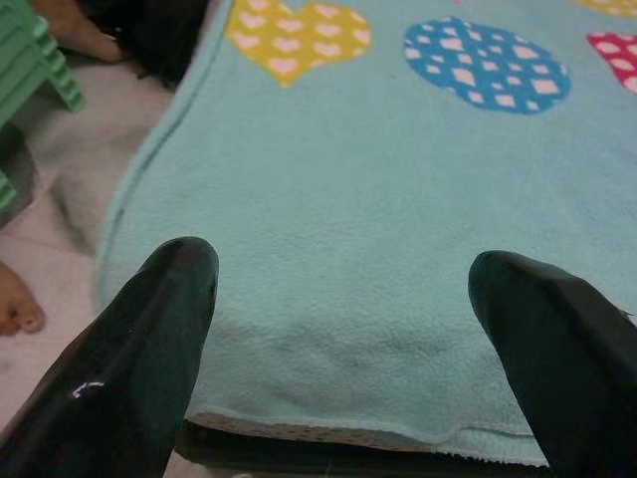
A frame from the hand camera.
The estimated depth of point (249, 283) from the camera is 19 cm.
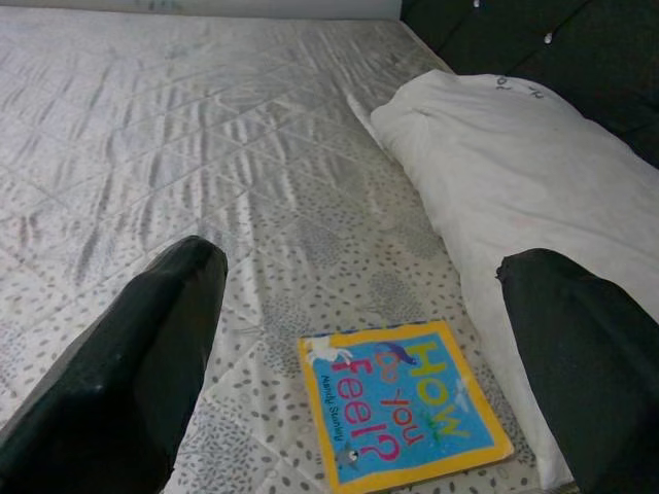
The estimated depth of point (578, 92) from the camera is 75 cm.
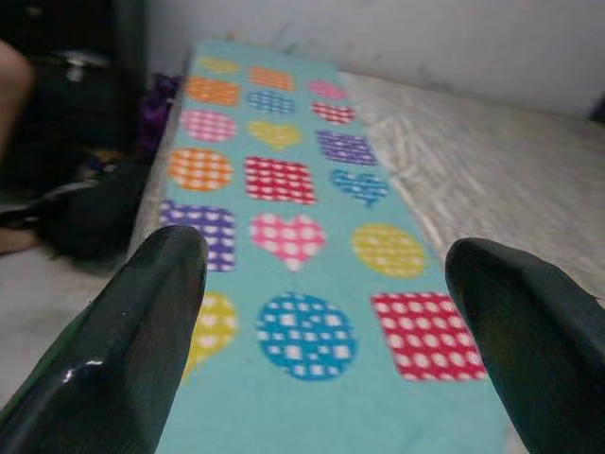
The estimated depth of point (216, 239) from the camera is 60 cm.
